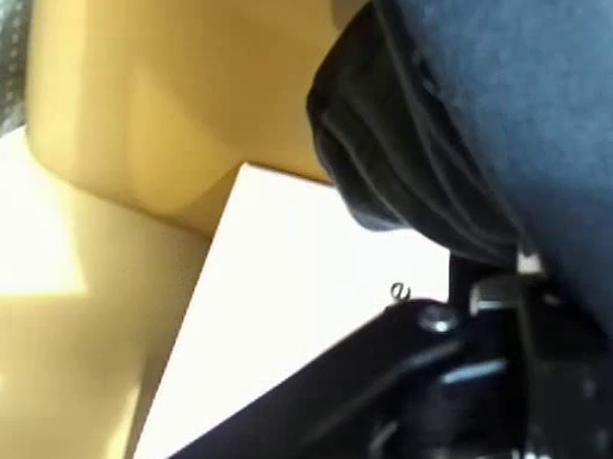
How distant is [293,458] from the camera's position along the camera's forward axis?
96mm

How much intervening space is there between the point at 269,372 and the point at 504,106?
0.517 m

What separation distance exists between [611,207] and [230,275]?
54.5 cm

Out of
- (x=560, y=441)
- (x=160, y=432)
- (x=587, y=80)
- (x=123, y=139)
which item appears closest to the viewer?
(x=560, y=441)

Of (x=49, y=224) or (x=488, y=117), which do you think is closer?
(x=488, y=117)

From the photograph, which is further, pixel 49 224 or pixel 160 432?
pixel 49 224

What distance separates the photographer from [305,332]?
626 millimetres

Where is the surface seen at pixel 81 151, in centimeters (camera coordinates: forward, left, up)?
(74.3, 18.0, 6.5)

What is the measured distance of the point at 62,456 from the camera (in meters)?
0.645

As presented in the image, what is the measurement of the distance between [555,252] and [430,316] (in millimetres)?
20

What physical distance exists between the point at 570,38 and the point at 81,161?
2.219ft

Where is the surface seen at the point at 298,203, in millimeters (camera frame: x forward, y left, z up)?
(664, 5, 20)

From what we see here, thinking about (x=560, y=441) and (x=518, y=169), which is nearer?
(x=560, y=441)

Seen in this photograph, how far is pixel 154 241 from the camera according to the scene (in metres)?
0.781

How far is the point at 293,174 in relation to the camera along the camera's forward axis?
67.5 centimetres

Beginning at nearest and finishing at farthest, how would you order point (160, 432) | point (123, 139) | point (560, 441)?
1. point (560, 441)
2. point (160, 432)
3. point (123, 139)

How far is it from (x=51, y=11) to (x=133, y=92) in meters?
0.080

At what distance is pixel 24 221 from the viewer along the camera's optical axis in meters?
0.765

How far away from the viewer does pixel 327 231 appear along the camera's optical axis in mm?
655

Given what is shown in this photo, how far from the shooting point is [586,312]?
0.394 feet

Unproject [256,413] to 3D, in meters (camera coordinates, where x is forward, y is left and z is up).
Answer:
(0.105, 0.005, -0.021)

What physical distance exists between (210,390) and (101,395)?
10.9 centimetres

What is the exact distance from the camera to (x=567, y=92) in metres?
0.112
